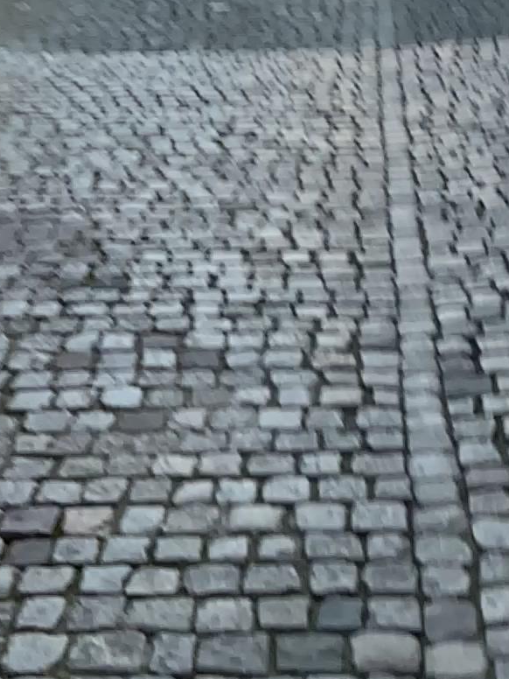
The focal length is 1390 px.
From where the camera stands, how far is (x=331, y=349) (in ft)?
10.3

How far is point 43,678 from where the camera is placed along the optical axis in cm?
216

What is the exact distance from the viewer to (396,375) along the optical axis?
118 inches

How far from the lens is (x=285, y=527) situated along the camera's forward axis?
2.49 m

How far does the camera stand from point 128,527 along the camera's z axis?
8.27 feet

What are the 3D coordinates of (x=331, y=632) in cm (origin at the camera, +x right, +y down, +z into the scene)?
(12, 44, 221)

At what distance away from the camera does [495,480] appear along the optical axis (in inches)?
101

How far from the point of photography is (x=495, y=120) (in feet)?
15.6

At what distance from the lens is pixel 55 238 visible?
3943 mm

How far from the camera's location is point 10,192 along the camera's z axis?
14.3 ft
